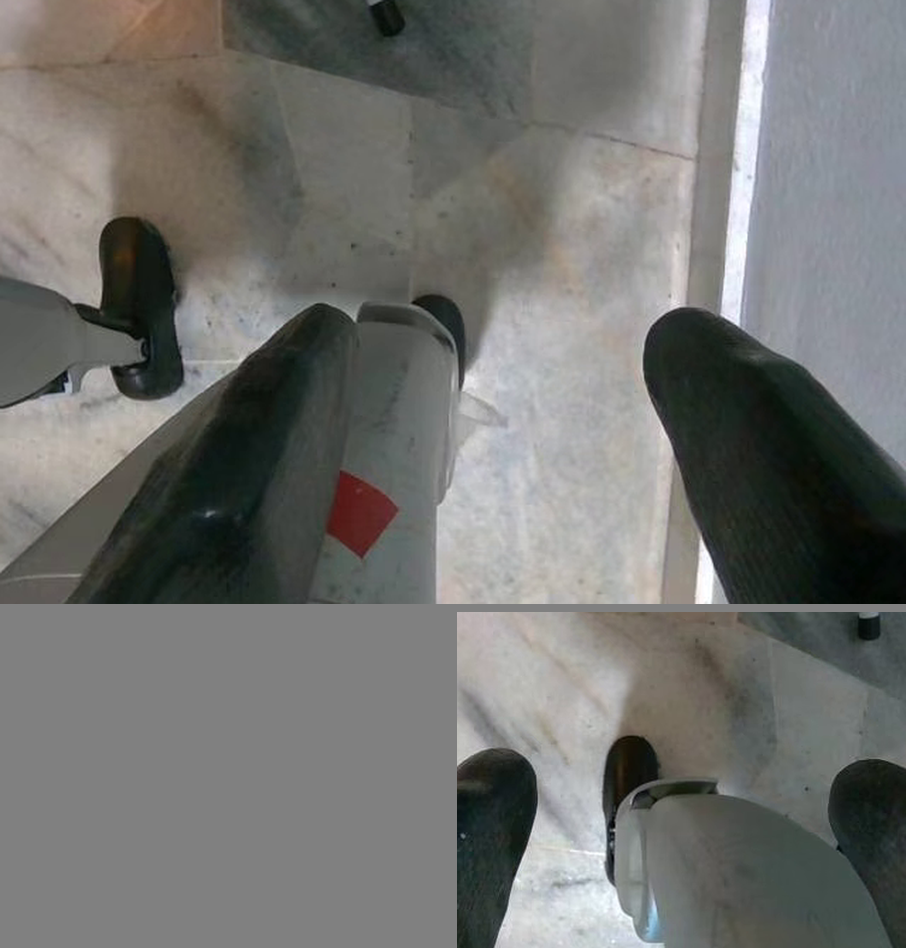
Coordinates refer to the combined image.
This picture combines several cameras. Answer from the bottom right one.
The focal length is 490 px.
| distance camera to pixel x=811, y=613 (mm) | 647 |
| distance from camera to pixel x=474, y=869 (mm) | 69 |
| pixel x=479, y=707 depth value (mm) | 604 |
